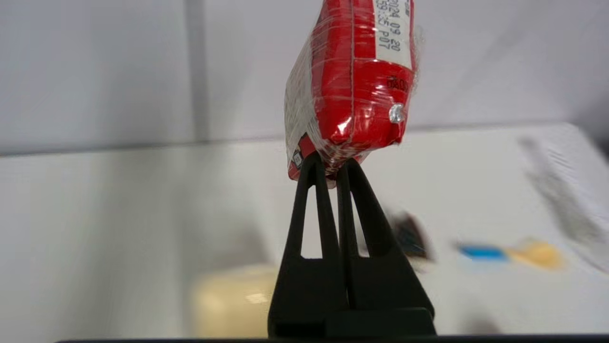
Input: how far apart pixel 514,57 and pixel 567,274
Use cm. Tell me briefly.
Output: Somewhere around 35.7 centimetres.
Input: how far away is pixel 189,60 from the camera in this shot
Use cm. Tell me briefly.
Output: Depth: 33.0 centimetres.
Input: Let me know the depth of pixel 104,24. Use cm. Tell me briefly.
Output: Around 27.6 centimetres.
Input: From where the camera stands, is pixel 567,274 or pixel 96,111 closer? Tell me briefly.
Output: The closer one is pixel 96,111.
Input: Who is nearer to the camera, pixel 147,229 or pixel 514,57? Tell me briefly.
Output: The closer one is pixel 147,229.
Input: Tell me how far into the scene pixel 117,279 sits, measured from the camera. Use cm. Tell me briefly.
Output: The camera is 33.4 centimetres from pixel 117,279.
